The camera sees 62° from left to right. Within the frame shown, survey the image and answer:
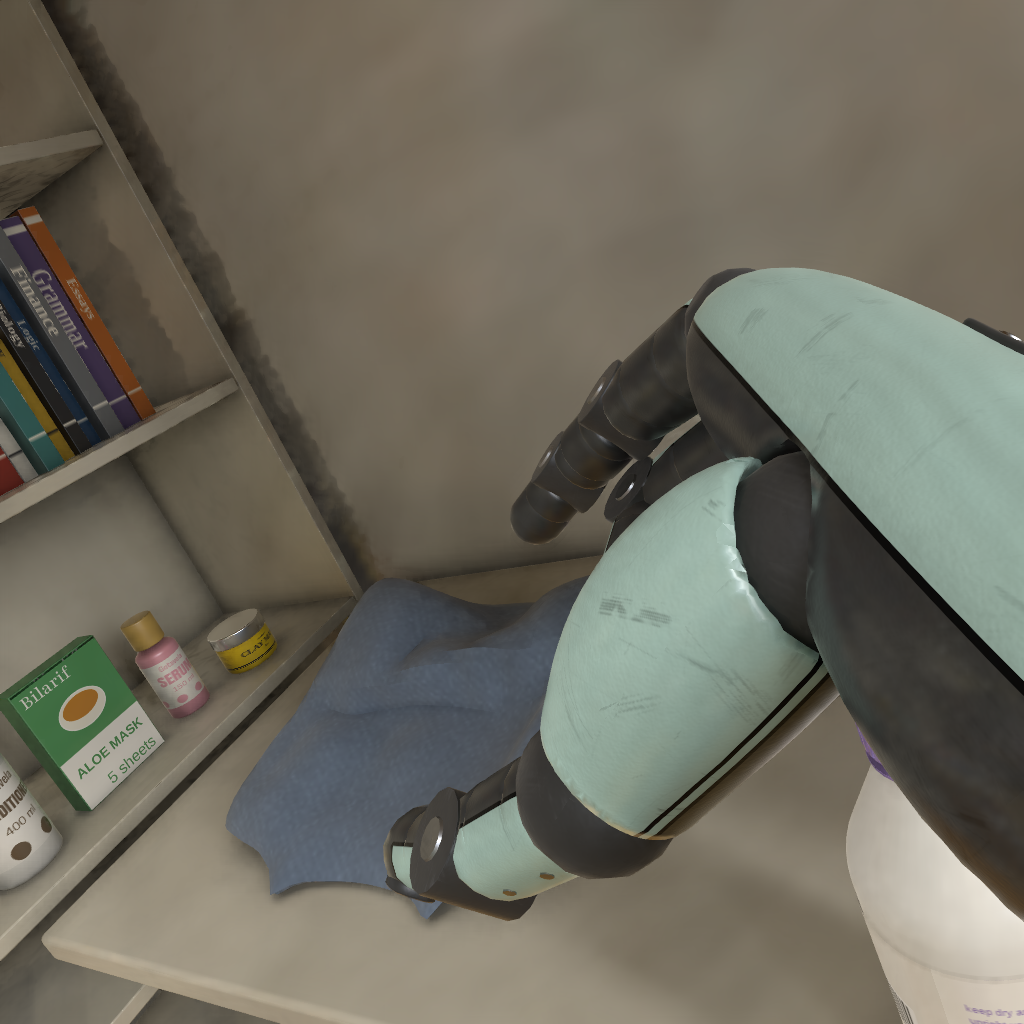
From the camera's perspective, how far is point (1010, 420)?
0.072 metres

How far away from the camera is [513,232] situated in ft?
2.639

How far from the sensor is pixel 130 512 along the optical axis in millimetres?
1129

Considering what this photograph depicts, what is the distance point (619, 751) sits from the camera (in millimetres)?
98

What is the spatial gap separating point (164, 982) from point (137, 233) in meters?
0.729

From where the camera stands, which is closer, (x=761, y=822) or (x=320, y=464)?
(x=761, y=822)

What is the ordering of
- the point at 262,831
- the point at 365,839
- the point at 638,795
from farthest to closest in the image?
1. the point at 262,831
2. the point at 365,839
3. the point at 638,795

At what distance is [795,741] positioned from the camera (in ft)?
1.822

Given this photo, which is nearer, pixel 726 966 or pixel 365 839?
pixel 726 966

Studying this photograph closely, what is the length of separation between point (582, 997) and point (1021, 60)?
2.131ft

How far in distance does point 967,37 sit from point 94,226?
33.75 inches

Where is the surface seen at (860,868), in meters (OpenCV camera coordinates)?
(0.115, 0.118, 0.283)

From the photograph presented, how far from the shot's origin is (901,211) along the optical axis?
0.653 meters

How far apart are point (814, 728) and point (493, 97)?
1.898 feet

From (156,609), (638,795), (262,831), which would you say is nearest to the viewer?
(638,795)

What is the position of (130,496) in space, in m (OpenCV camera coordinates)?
(-0.503, -0.020, 1.132)

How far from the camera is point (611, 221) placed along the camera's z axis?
0.758m

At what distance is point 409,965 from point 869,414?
531mm

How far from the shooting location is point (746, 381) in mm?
104

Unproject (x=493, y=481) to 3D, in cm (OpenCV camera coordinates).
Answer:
(-2.1, -3.4, 96.5)

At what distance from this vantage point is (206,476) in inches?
42.71

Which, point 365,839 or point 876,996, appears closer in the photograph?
point 876,996

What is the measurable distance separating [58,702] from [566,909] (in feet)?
1.859
